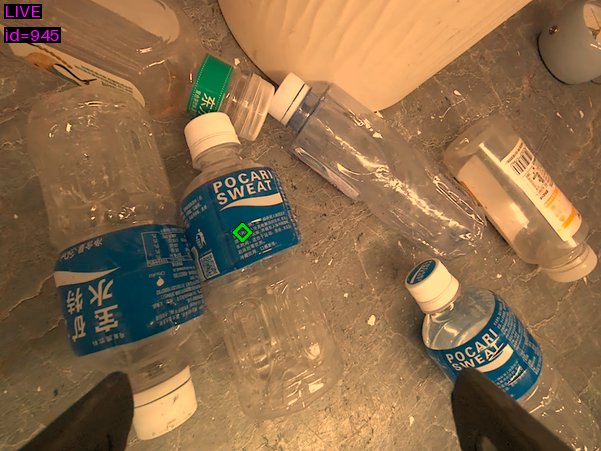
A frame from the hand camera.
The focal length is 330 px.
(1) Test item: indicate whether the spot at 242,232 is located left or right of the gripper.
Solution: Left
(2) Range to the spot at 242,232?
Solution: 0.171 m
